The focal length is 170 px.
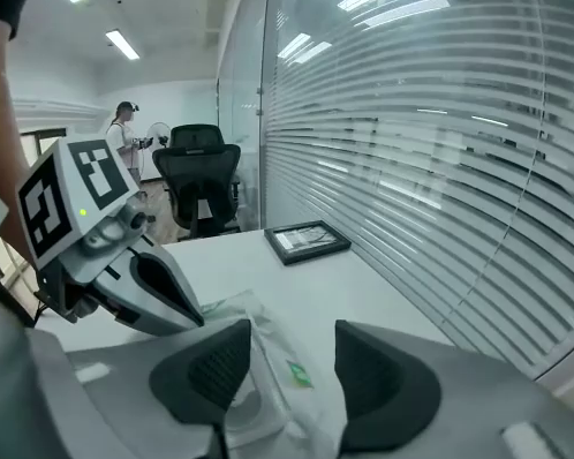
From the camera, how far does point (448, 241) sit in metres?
0.20

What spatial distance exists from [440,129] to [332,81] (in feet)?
1.00

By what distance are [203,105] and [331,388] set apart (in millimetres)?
5133

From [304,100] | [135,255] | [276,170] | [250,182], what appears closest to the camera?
[135,255]

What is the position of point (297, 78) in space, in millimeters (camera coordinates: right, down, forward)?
(33, -503, 481)

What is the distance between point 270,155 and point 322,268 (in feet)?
2.22

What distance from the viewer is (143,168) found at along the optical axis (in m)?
3.60

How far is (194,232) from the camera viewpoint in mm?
1268

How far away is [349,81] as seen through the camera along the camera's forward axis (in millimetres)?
309

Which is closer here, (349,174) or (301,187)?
(349,174)

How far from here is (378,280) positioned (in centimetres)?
29.8

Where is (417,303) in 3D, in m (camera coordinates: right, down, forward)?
(0.231, 0.131, 0.249)

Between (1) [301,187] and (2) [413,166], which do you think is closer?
(2) [413,166]

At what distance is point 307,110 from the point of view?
478 millimetres

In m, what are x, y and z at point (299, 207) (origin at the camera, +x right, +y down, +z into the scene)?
(0.044, -0.082, 0.629)

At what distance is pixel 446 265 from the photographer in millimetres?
207

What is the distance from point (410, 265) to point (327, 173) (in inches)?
11.86

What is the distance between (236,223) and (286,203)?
4.465 ft

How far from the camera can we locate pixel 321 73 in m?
0.38

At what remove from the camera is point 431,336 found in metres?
0.19

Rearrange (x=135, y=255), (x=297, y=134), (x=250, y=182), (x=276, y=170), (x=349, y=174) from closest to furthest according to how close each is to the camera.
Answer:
1. (x=135, y=255)
2. (x=349, y=174)
3. (x=297, y=134)
4. (x=276, y=170)
5. (x=250, y=182)

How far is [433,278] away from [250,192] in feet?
4.10

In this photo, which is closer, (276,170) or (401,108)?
(401,108)
